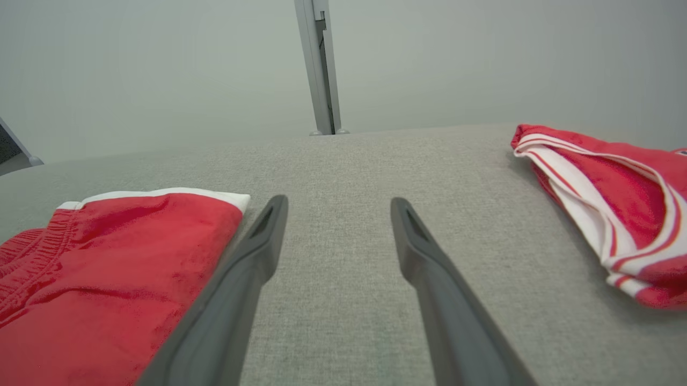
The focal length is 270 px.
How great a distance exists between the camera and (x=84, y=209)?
0.630 feet

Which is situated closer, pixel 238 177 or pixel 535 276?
pixel 535 276

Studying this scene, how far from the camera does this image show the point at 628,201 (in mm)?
179

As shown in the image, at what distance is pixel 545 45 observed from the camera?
0.517 metres

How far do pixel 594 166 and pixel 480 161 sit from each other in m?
0.092

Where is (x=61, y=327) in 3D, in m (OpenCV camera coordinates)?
(-0.146, 0.072, 0.127)

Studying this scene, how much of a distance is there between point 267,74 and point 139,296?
568mm

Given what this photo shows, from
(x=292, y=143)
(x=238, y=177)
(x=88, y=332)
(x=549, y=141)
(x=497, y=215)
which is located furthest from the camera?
(x=292, y=143)

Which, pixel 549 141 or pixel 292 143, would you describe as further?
pixel 292 143

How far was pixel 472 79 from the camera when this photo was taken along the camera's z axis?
22.45 inches

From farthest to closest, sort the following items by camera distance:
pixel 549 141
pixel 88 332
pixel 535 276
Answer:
pixel 549 141 > pixel 535 276 > pixel 88 332

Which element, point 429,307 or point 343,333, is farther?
point 343,333

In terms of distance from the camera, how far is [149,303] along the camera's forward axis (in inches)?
5.77

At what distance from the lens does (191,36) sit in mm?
568

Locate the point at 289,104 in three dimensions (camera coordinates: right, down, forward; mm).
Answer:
(-128, -211, 641)

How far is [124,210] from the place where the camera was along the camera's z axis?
19.2 cm

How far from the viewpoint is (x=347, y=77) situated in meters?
0.595

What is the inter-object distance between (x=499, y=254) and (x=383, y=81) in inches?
20.02

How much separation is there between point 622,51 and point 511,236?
640 mm

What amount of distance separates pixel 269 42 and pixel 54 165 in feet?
1.520

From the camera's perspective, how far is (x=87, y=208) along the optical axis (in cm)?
19.2

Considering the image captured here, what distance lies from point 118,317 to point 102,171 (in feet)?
1.108

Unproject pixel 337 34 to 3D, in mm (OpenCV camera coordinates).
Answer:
(-8, -331, 547)
